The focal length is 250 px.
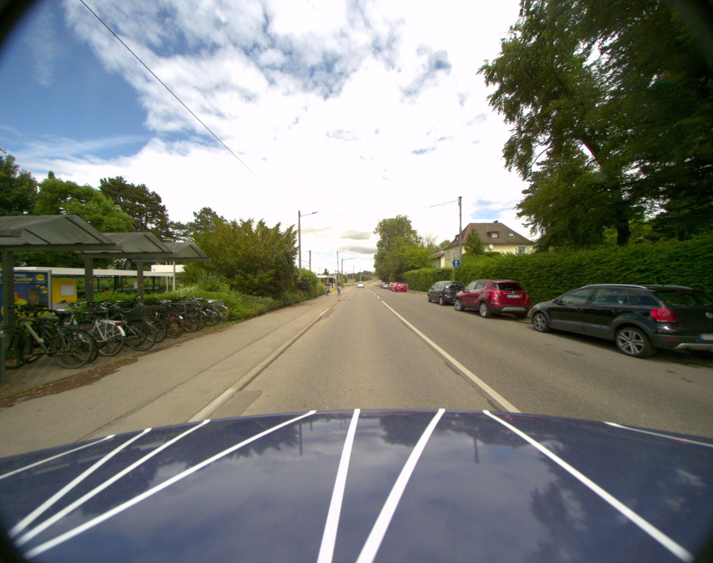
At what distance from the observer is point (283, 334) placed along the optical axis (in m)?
8.17

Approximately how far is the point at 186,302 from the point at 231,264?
341 cm

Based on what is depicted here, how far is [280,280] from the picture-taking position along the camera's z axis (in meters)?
15.0

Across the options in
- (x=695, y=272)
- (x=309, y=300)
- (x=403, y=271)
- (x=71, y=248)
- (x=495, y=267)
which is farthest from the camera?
(x=403, y=271)

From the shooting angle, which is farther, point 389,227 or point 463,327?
point 389,227

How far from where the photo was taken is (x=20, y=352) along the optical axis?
4590 millimetres

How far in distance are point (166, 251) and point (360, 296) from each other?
22.1 metres

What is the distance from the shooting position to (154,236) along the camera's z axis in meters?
38.0

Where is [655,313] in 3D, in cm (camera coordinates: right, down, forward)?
(570, 56, 480)

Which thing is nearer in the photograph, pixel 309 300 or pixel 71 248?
pixel 71 248

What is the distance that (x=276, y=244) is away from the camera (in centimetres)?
1700

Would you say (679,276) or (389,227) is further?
(389,227)

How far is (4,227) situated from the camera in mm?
4137

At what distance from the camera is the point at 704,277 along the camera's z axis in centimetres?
660

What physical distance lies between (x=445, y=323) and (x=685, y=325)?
5.89 m

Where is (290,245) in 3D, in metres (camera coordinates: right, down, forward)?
(-4.29, -2.50, 15.98)

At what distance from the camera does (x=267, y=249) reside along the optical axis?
1323 centimetres

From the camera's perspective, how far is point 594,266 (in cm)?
975

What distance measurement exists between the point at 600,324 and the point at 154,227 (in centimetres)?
5222

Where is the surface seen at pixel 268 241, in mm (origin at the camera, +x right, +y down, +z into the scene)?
(-5212, -2474, 14594)

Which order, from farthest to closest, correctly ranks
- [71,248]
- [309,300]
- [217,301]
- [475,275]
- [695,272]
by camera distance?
[309,300] > [475,275] > [217,301] > [695,272] > [71,248]

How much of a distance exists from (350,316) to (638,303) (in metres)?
9.44

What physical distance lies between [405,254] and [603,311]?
44.9 meters
